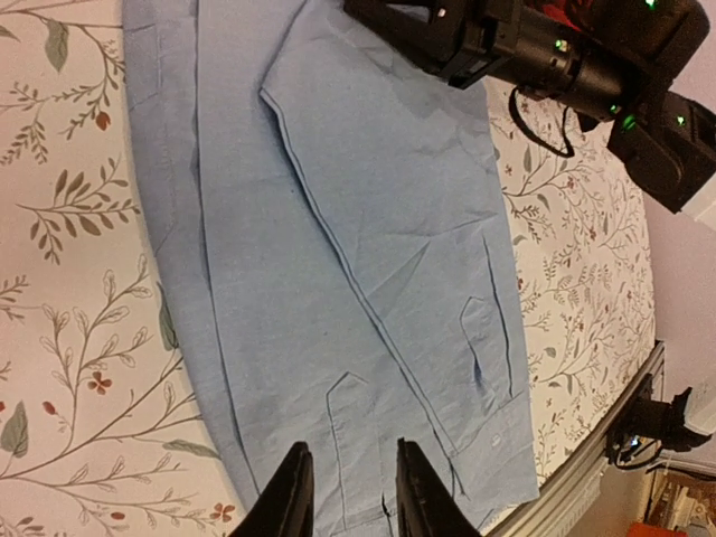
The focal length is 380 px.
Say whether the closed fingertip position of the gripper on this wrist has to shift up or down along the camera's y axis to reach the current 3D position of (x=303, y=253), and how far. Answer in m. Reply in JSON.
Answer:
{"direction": "up", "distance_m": 0.057}

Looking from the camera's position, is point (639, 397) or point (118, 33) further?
point (639, 397)

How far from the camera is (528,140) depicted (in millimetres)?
341

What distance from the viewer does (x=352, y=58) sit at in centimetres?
22.4

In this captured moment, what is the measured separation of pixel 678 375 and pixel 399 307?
0.754 metres

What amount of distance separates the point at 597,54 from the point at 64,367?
1.178 ft

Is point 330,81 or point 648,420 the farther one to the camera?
point 648,420

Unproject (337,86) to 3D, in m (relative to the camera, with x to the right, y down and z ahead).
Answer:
(-0.011, -0.110, 0.220)

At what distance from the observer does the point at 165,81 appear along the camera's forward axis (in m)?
0.173

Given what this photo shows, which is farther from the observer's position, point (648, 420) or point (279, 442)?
point (648, 420)

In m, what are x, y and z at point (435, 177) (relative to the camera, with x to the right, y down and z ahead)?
(0.057, -0.060, 0.260)

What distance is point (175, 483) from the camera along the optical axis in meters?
0.171

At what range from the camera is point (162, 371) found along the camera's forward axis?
175mm

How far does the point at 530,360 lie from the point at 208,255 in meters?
0.296

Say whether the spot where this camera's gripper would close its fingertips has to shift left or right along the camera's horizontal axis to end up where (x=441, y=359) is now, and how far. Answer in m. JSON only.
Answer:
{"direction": "right", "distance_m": 0.060}

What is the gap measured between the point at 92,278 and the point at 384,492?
0.717ft

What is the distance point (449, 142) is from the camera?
0.269 meters

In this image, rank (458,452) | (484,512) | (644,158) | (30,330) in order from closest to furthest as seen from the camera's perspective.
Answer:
(30,330), (644,158), (458,452), (484,512)

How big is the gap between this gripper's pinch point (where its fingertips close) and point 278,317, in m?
0.118

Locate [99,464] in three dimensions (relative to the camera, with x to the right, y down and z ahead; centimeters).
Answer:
(-13.5, 10.6, 15.1)

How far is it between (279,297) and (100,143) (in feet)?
0.421

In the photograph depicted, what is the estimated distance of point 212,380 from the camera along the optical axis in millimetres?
183

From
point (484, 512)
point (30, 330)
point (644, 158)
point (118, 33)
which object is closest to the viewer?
point (30, 330)

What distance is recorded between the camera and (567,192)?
37.6 centimetres

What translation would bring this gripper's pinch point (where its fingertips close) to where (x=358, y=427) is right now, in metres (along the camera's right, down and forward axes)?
(0.002, 0.050, 0.127)

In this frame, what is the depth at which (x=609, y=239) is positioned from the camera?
433 mm

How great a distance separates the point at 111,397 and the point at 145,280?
6.4cm
